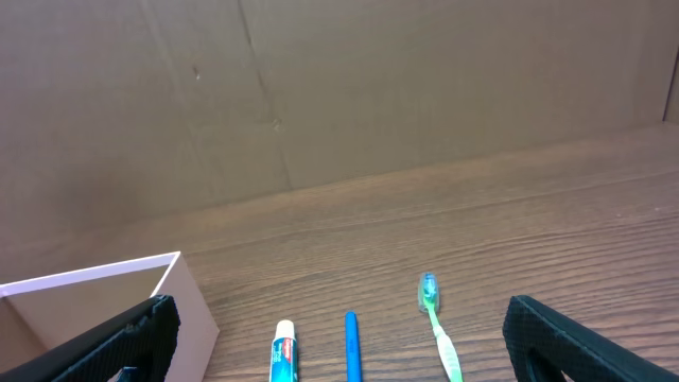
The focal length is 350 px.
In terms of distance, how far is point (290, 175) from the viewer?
0.64 meters

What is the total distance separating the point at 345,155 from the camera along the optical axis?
0.62 meters

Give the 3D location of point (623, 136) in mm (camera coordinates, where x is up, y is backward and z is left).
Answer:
(90, -576, -485)

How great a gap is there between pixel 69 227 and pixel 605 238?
34.27 inches

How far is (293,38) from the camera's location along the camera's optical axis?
53.8cm

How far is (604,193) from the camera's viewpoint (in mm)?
438

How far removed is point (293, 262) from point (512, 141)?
447mm

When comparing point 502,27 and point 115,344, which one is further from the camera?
point 502,27

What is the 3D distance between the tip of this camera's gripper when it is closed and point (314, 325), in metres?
0.26

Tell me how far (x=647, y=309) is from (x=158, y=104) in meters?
0.67

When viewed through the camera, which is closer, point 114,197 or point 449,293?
point 449,293

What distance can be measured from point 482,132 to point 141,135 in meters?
0.60

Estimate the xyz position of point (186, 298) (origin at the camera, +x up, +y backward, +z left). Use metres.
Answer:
(-0.098, -0.309, 0.136)

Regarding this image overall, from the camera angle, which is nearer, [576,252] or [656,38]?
[576,252]

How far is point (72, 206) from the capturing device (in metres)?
0.65

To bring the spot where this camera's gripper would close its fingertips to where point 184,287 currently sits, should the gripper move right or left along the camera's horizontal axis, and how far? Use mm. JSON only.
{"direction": "left", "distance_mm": 137}

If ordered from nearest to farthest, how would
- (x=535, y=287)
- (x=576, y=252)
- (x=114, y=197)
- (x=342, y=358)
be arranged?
(x=342, y=358), (x=535, y=287), (x=576, y=252), (x=114, y=197)

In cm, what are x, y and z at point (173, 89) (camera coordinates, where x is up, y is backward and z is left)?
(16.5, -56.6, 26.9)

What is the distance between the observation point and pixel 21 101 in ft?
1.86

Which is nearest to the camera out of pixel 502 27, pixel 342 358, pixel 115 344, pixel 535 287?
pixel 115 344

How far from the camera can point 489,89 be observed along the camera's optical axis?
57.5 centimetres

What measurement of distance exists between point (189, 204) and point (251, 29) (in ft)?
1.11

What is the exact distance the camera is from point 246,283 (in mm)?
421

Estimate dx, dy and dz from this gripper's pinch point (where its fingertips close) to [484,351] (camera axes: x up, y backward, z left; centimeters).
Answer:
(-9.7, -18.2, -12.0)

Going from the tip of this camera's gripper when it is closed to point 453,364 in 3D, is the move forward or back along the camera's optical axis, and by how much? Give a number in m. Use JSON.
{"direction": "forward", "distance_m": 0.165}

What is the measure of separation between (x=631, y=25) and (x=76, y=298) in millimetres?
828

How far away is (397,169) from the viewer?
2.076 feet
